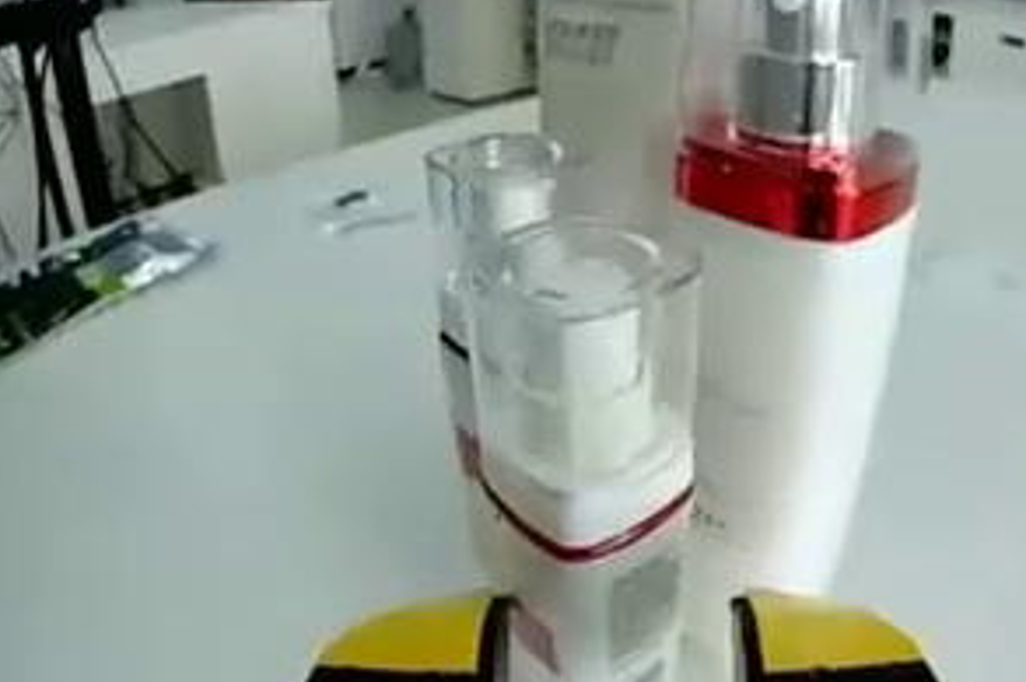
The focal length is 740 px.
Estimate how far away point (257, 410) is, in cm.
26.4
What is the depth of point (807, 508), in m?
0.137
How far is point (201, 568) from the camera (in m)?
0.189
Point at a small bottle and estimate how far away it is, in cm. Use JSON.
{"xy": [586, 309], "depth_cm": 9.2}
